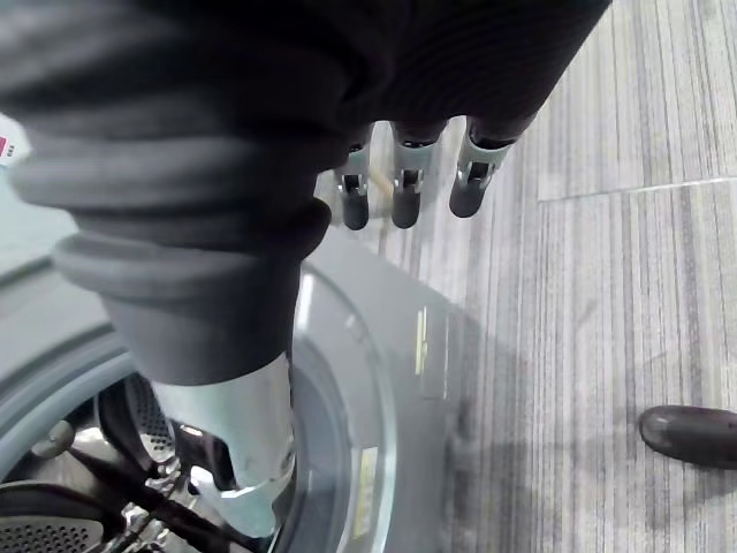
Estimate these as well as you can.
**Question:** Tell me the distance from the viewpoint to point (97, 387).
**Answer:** about 0.189 meters

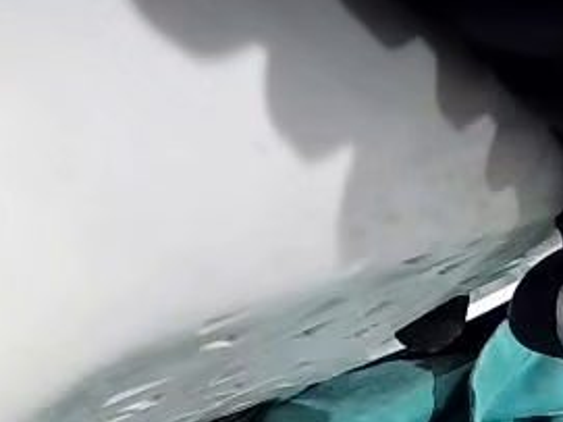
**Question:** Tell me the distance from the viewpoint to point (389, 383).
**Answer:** about 0.154 meters

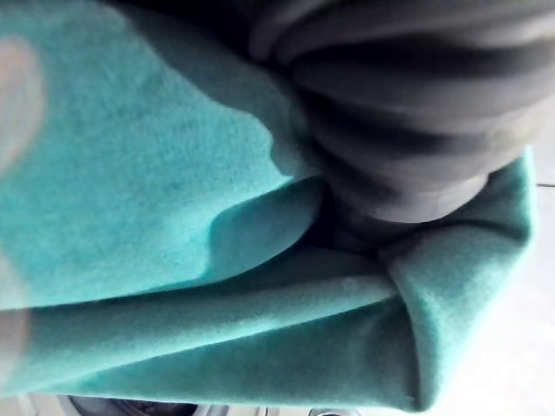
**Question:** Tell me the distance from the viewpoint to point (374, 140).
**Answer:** about 0.062 meters

